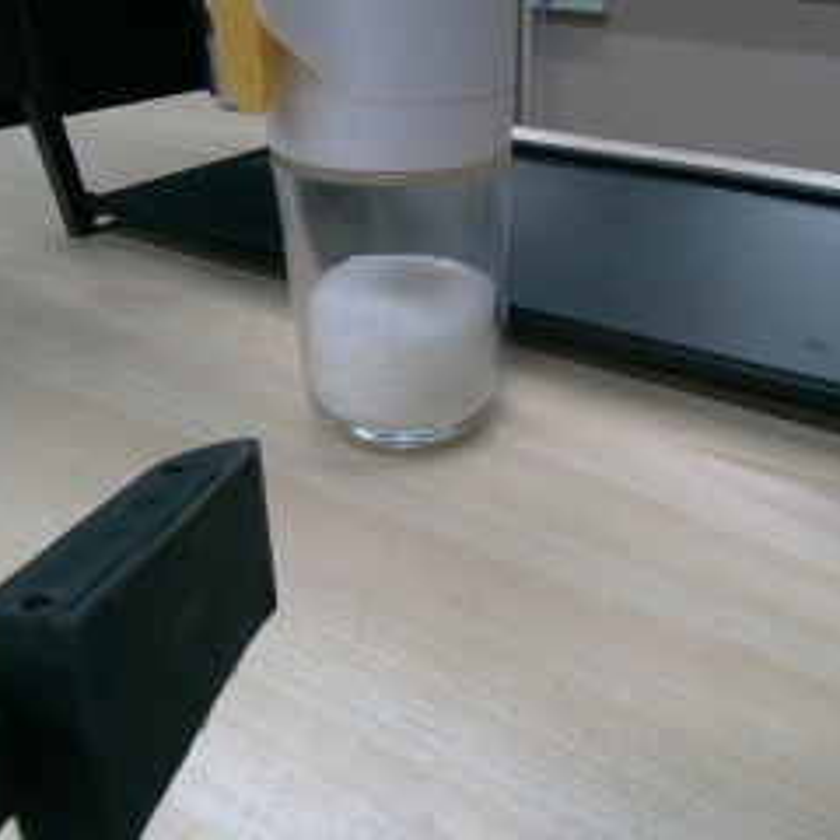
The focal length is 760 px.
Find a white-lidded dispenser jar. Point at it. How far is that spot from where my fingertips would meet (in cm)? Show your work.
Where the fingertips would meet: at (591, 464), depth ≈ 11.2 cm
White-lidded dispenser jar: at (386, 99), depth ≈ 15.9 cm
Forward = object depth − fingertip depth = 15.9 − 11.2 = 4.7 cm
Right of the fingertips ≈ -3.9 cm
Down from the fingertips ≈ -7.4 cm
Total distance = √(forward² + right² + down²) = √(4.7² + (-3.9)² + (-7.4)²) = 9.6 cm
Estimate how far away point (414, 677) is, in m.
0.156
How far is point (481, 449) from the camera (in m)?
0.221
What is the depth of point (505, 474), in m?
0.212
